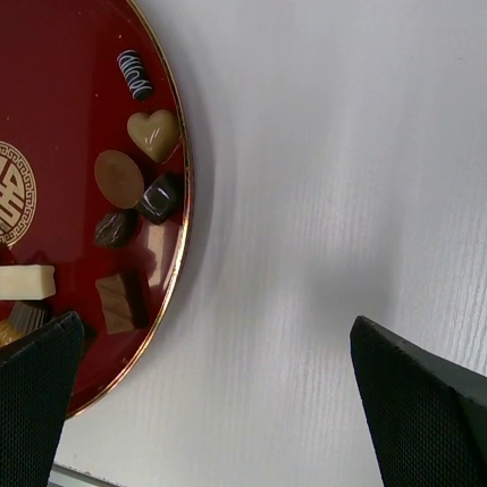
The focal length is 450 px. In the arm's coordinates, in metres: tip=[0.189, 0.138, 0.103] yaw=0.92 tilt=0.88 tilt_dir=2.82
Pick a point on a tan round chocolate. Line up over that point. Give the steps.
Tan round chocolate: at (119, 176)
Spot straight below the gripper: (281, 296)
Offset right in the picture ≈ -0.083 m
Offset up in the picture ≈ 0.063 m
Picture right, in the arm's axes = (cos(yaw), sin(yaw)) = (cos(0.92), sin(0.92)) = (0.606, 0.796)
Picture up, in the arm's axes = (-sin(yaw), cos(yaw)) = (-0.796, 0.606)
Move = offset right × picture right + offset up × picture up = -0.083 × (0.606, 0.796) + 0.063 × (-0.796, 0.606) = (-0.100, -0.028) m
New position = tip + move = (0.189, 0.138) + (-0.100, -0.028) = (0.089, 0.110) m
Distance to move = √((-0.100)² + (-0.028)²) = 0.104 m
Lined up to begin with (within 0.02 m)? 0.104 ≥ 0.02, so no
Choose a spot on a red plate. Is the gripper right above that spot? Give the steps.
Red plate: at (48, 93)
Spot straight below the gripper: (281, 296)
Offset right in the picture ≈ -0.144 m
Offset up in the picture ≈ 0.119 m
Picture right, in the arm's axes = (cos(yaw), sin(yaw)) = (cos(0.92), sin(0.92)) = (0.606, 0.796)
Picture up, in the arm's axes = (-sin(yaw), cos(yaw)) = (-0.796, 0.606)
Move = offset right × picture right + offset up × picture up = -0.144 × (0.606, 0.796) + 0.119 × (-0.796, 0.606) = (-0.182, -0.043) m
New position = tip + move = (0.189, 0.138) + (-0.182, -0.043) = (0.007, 0.095) m
Distance to move = √((-0.182)² + (-0.043)²) = 0.187 m
Lined up (within 0.02 m)? 0.187 ≥ 0.02, so no
